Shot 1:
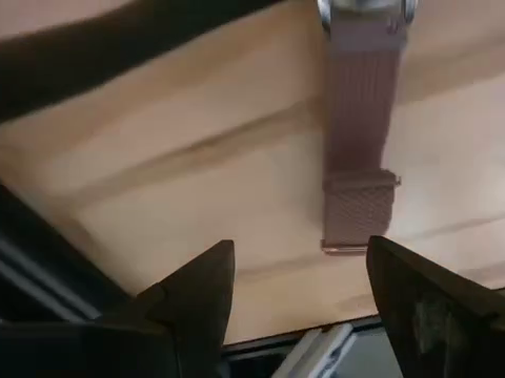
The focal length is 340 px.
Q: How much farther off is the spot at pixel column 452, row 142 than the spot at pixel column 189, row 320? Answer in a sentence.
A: Taking the spot at pixel column 189, row 320 as the reference, the spot at pixel column 452, row 142 is farther away by 6.9 cm.
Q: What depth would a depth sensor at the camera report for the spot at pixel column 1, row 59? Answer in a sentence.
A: From where the picture was taken, the spot at pixel column 1, row 59 is about 12.6 cm away.
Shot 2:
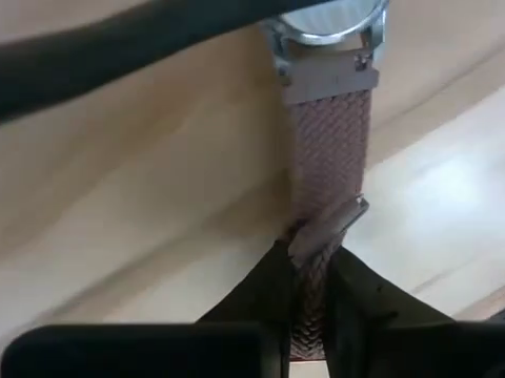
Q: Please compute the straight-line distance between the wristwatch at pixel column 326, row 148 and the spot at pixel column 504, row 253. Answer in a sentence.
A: The distance from the wristwatch at pixel column 326, row 148 to the spot at pixel column 504, row 253 is 11.5 cm.
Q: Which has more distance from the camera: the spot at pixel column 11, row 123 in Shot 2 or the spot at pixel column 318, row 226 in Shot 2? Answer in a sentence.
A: Of the spot at pixel column 318, row 226 in Shot 2 and the spot at pixel column 11, row 123 in Shot 2, the one sitting further away is the spot at pixel column 318, row 226 in Shot 2.
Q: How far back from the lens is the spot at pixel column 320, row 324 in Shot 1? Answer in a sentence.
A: From the lens, the spot at pixel column 320, row 324 in Shot 1 is about 22.9 cm away.
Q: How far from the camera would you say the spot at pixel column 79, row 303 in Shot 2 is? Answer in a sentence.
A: Seen from the camera, the spot at pixel column 79, row 303 in Shot 2 lies at a depth of 10.2 cm.
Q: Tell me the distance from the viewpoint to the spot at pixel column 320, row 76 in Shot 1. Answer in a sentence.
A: The picture puts the spot at pixel column 320, row 76 in Shot 1 at a depth of 12.1 cm.
